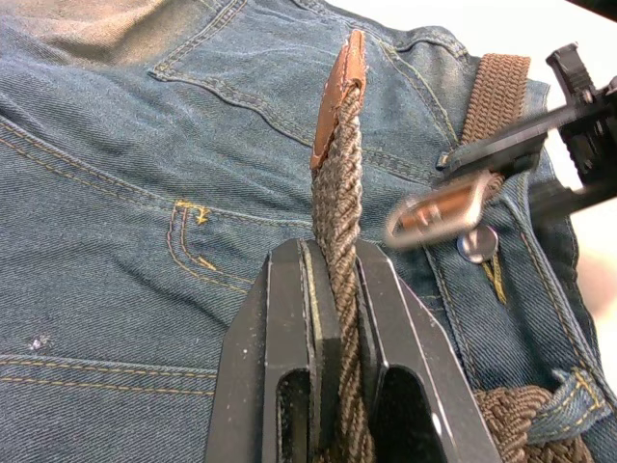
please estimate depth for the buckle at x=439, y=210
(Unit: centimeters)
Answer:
That's 16.8cm.
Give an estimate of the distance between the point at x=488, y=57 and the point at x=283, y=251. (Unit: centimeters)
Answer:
I'd say 26.3cm.
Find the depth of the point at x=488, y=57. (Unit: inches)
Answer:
10.6in or so.
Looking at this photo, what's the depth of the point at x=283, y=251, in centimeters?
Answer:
Close to 7.9cm.
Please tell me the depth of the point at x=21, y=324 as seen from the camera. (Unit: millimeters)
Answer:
Somewhere near 149mm.
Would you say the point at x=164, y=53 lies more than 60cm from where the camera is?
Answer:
No.
